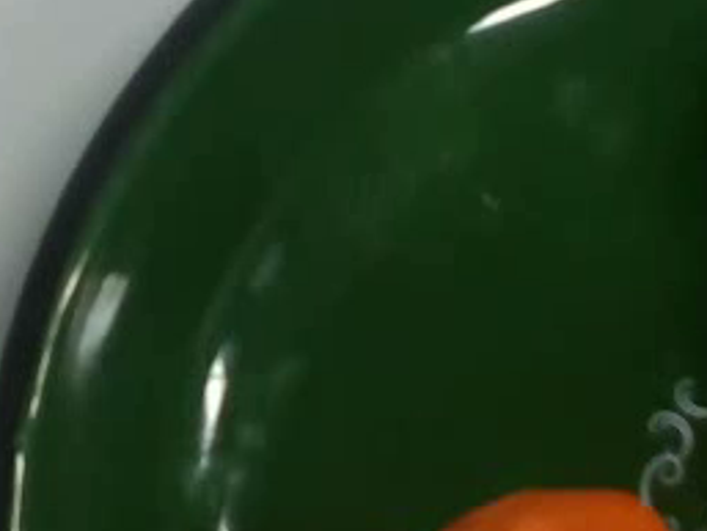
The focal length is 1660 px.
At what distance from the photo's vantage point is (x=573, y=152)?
244 mm

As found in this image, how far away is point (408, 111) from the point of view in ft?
0.795

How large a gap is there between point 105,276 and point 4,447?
0.026 meters

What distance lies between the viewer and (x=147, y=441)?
225 mm

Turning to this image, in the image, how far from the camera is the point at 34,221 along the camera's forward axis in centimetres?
24.6

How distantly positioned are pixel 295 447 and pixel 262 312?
20mm

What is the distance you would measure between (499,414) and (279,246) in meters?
0.039

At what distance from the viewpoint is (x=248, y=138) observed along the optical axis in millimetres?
230

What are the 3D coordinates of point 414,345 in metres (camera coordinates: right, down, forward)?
(0.009, 0.011, 0.238)

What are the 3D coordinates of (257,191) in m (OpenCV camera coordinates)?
(-0.013, -0.010, 0.234)

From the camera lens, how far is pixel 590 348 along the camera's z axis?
238mm

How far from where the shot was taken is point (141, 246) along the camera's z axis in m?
0.221

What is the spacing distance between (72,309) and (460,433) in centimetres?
5.8

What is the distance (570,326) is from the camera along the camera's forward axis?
0.784ft

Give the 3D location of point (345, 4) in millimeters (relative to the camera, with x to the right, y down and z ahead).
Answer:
(-1, -36, 232)

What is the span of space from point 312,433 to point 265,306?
1.9 centimetres

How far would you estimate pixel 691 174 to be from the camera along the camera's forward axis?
0.244m
